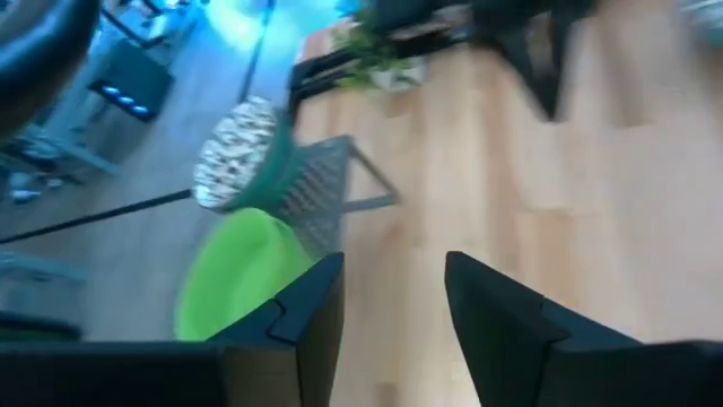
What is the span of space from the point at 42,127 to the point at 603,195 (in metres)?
3.450

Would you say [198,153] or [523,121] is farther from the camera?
[198,153]

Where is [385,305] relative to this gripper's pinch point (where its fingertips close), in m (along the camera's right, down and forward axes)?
(0.015, 0.096, 0.317)

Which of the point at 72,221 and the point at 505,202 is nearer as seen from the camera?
the point at 505,202

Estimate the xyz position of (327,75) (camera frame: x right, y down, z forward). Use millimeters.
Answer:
(-67, -240, 665)

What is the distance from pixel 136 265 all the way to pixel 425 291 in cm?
237.3

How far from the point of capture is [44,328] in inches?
81.39

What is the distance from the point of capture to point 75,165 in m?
3.226

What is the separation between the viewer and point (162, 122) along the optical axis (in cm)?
297.9

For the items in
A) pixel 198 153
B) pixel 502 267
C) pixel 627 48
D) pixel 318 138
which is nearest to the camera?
pixel 502 267

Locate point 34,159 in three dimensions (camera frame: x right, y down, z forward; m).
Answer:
(-2.770, -0.395, 3.040)

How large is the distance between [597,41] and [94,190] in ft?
11.938

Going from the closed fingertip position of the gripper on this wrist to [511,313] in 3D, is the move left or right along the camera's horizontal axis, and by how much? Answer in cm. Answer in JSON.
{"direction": "right", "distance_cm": 1.8}

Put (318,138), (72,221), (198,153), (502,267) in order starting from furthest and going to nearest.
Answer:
(72,221) → (198,153) → (318,138) → (502,267)

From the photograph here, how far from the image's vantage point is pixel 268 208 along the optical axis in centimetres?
36.3

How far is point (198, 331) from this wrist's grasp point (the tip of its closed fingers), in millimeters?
243

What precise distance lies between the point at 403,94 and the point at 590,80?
0.248 metres

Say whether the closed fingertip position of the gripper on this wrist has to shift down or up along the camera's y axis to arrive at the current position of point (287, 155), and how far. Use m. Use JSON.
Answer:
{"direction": "up", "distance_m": 0.066}

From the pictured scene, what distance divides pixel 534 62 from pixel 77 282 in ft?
10.357

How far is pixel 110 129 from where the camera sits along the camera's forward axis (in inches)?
135.88

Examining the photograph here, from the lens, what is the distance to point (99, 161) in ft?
9.466

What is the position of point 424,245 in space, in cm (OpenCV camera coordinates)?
(7.2, 4.6, 43.6)

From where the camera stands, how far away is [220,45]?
122.64 inches

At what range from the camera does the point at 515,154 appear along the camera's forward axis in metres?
0.429

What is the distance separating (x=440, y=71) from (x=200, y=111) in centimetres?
264.9

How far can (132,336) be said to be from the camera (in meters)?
1.951
